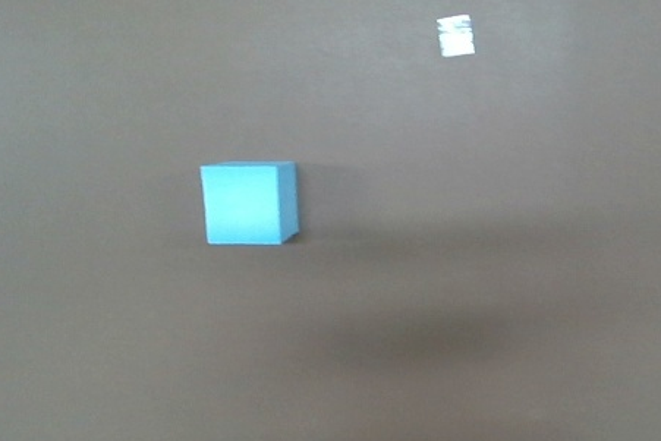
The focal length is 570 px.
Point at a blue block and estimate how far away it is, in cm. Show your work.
Location: (249, 198)
Edge pixels: (204, 202), (296, 202)
Apparent span = 296 − 204 = 92 px
True span ≈ 7.3 cm
Depth = focal length × true span / apparent span = 570 × 7.3 / 92 = 45.2 cm
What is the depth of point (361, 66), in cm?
46.4
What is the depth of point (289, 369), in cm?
53.7
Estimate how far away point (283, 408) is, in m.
0.547
